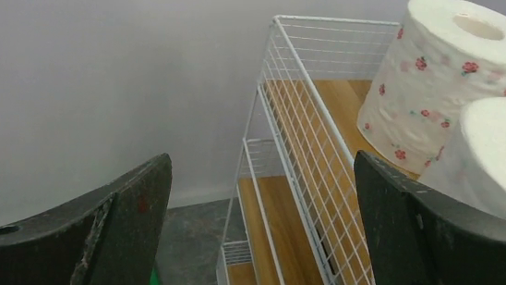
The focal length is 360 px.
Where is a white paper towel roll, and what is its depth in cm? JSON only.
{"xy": [457, 52], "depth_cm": 23.1}
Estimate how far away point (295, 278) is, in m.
0.381
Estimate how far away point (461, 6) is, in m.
0.291
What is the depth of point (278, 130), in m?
0.321
